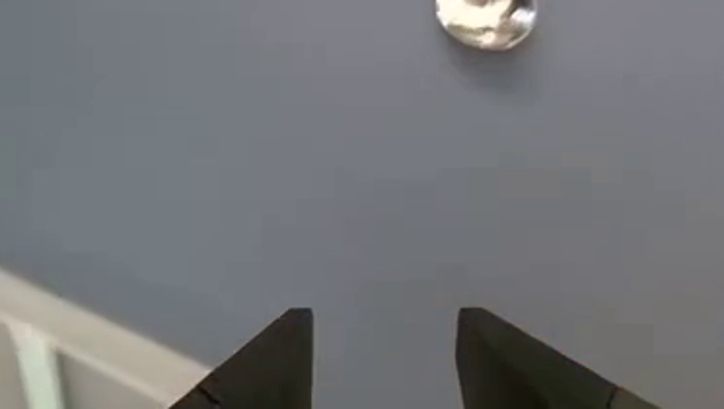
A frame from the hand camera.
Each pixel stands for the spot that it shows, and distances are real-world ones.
The distance from the point at (440, 106) to the point at (512, 43) is 0.033m.
The distance from the point at (388, 248) to the point at (168, 263) is 0.093m.
The distance from the point at (345, 187) to the point at (417, 232) is 0.033m.
Measured from the camera, the point at (392, 337) is 0.226m away.
From the viewpoint of this photo, the point at (345, 187) is 0.242m away.
The point at (440, 106) has a depth from the camera of 0.238m.
The range from the camera to the point at (512, 43) is 0.228m.
